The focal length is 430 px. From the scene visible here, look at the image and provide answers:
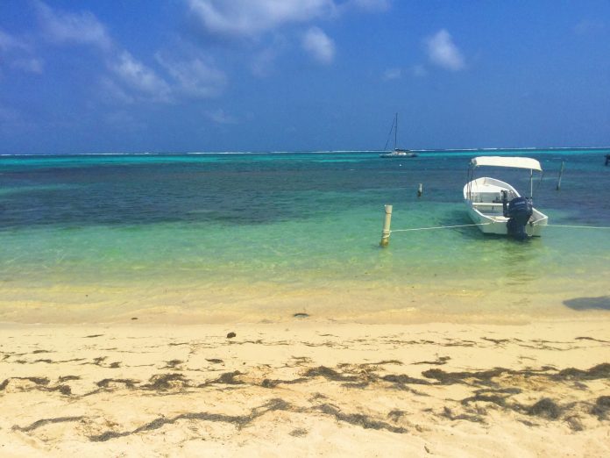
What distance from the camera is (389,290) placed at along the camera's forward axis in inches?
361

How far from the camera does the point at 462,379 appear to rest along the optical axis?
4.93m

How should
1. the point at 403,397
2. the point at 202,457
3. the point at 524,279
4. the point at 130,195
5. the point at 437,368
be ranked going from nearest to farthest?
the point at 202,457, the point at 403,397, the point at 437,368, the point at 524,279, the point at 130,195

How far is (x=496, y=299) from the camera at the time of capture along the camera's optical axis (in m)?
8.55

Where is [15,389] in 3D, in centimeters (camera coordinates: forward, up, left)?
(486, -182, 329)

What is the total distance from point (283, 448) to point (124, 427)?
1.48 m

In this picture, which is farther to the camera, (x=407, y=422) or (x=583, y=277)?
(x=583, y=277)

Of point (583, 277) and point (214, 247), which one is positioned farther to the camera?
point (214, 247)

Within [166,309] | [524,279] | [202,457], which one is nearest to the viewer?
[202,457]

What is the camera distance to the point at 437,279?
9.92m

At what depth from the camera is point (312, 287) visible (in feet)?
31.1

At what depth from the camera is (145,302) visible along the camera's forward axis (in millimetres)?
8641

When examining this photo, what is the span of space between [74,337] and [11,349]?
825mm

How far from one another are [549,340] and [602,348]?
641mm

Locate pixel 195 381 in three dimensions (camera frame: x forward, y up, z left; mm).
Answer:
(5023, -1786, 1281)

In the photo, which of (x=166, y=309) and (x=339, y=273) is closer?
(x=166, y=309)

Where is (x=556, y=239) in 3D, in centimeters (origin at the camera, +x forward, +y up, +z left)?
(1369, -35, -804)

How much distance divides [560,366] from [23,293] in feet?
33.2

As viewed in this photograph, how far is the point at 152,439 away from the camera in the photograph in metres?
3.63

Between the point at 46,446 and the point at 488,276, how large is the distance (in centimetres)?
922

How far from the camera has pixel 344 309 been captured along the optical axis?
8.19 m

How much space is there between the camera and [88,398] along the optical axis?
4527 mm

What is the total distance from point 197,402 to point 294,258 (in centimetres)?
768
